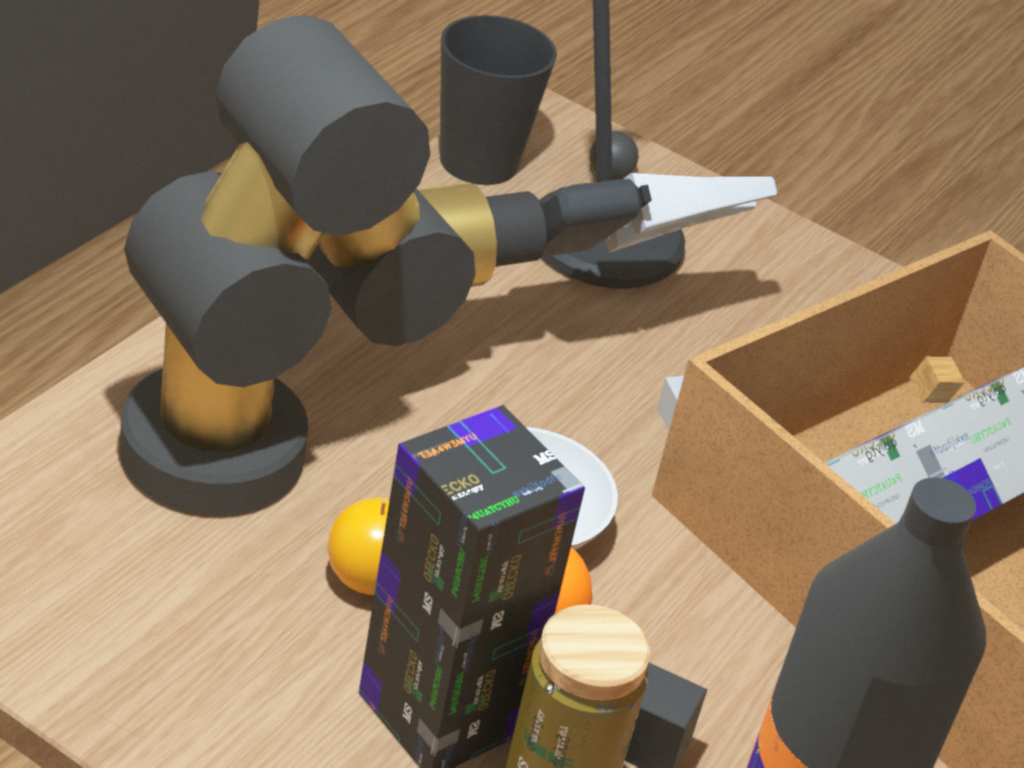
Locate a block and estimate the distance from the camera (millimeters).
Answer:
(937,379), 1396 millimeters

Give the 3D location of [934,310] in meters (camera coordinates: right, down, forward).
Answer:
(0.303, -0.053, 1.476)

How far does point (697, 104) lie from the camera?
3.35m

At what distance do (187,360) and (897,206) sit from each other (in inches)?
83.73

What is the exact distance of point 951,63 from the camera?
3584 mm

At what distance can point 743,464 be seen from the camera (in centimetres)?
129.8

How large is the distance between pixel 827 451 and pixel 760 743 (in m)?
0.42

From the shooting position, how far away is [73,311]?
8.890ft

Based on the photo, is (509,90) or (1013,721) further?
(509,90)

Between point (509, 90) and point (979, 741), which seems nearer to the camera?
point (979, 741)

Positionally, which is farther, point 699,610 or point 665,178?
point 665,178

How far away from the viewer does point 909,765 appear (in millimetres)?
1003

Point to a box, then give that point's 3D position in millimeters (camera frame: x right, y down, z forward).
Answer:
(466, 584), at (-24, 104, 1070)

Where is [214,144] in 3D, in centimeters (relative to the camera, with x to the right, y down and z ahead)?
(-42.9, -34.6, 297.4)

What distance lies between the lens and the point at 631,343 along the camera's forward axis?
4.940ft

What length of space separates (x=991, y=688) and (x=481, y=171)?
628mm

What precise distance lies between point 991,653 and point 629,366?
0.40 m

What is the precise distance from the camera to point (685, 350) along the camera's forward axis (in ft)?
4.95

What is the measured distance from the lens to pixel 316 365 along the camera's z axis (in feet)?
4.70
